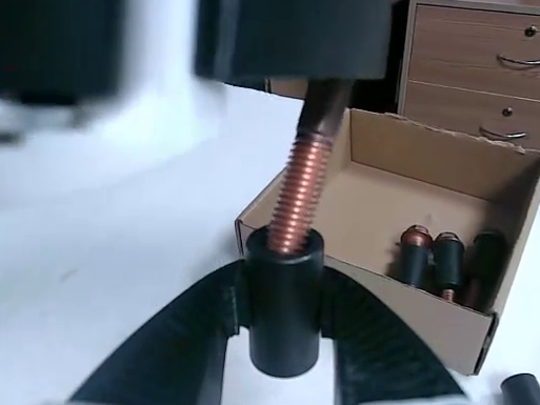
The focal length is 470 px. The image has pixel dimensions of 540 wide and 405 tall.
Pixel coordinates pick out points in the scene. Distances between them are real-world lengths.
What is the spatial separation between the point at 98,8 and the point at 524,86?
118.0 centimetres

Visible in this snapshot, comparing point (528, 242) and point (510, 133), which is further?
point (510, 133)

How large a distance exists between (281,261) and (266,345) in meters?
0.03

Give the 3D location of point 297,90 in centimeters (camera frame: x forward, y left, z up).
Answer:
(127.9, -7.4, 30.1)

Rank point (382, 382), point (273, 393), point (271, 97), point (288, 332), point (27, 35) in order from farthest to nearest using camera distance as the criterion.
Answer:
point (271, 97)
point (273, 393)
point (288, 332)
point (382, 382)
point (27, 35)

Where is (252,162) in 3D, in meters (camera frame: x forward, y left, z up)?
(0.432, 0.016, 0.036)

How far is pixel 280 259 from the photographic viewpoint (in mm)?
118

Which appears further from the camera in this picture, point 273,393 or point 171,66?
point 273,393

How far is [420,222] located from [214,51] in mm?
298

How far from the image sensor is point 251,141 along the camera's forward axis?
0.46 metres

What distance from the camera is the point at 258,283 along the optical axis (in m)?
0.12

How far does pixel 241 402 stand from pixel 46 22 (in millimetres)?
230

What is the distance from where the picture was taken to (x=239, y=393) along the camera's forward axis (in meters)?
0.26

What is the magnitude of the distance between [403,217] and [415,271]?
0.231 feet

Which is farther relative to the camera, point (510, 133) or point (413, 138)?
point (510, 133)

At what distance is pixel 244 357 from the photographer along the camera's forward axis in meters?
0.28

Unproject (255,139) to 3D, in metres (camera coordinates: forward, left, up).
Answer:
(0.464, 0.014, 0.062)

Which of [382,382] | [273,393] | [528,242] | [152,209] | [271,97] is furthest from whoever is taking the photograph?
[271,97]

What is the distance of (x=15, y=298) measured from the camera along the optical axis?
33.2 cm

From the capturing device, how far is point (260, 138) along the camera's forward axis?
46.5cm

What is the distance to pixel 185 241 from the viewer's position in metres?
0.36

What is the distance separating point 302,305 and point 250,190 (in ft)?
0.92

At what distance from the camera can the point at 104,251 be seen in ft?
1.17
